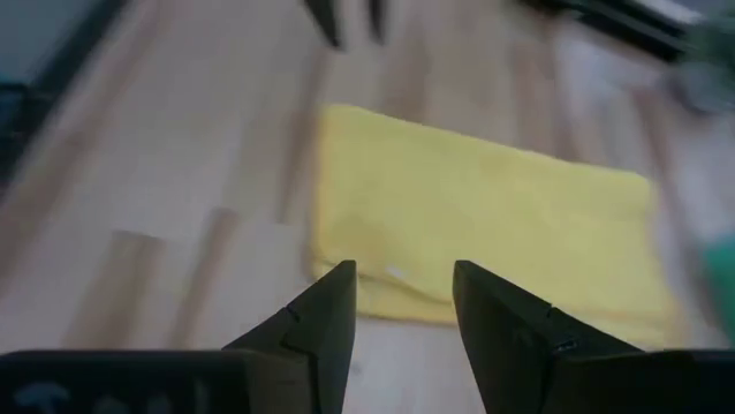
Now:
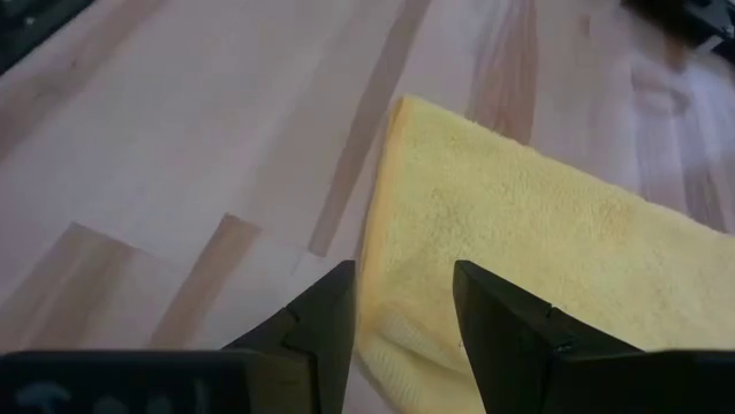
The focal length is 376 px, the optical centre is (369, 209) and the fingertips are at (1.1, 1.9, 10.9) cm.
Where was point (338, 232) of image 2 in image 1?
[295, 206]
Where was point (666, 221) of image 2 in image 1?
[535, 162]
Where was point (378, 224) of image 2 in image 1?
[322, 195]
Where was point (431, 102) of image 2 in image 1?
[348, 103]
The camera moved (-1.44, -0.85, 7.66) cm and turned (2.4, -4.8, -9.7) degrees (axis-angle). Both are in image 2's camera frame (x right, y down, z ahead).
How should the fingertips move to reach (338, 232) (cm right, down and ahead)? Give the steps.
Match in image 1: (295, 206)
Lens distortion: small
Corrected for the turn = (295, 206) rotated by (-2.4, 4.8, 9.7) degrees = (327, 212)
Shift in y = 212 − 232 = -20 px
Pixels from centre = 212 − 209 = 3 px
Depth = (focal length × move down − pixels from centre × move ahead) / shift = (376 × (-0.85) − 3 × 7.66) / (-20) = (-319.6 − 22.98) / (-20) = -342.58 / (-20) = 17.1 cm
Right of the camera = (x − centre x) × depth / focal length = (338 − 369) × 17.1 / 376 = -1.4 cm
Down from the camera = (y − centre y) × depth / focal length = (232 − 209) × 17.1 / 376 = 1.0 cm
From the fingertips = (right, down, depth) − fingertips = (-1.4, 1.0, 17.1) − (1.1, 1.9, 10.9) = (-2.5, -0.9, 6.2) cm
Between the fingers? no
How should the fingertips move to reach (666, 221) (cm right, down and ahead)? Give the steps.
Match in image 1: (535, 162)
Lens distortion: small
Corrected for the turn = (535, 162) rotated by (-2.4, 4.8, 9.7) degrees = (578, 209)
Shift in x = 578 − 666 = -88 px
Pixels from centre = 578 − 369 = 209 px
Depth = (focal length × move right − pixels from centre × move ahead) / shift = (376 × (-1.44) − 209 × 7.66) / (-88) = (-541.44 − 1600.94) / (-88) = -2142.38 / (-88) = 24.3 cm
Right of the camera ≈ 19.5 cm
Down from the camera ≈ 0.8 cm
From the fingertips = (right, down, depth) − fingertips = (19.5, 0.8, 24.3) − (1.1, 1.9, 10.9) = (18.4, -1.1, 13.4) cm
Between the fingers? no
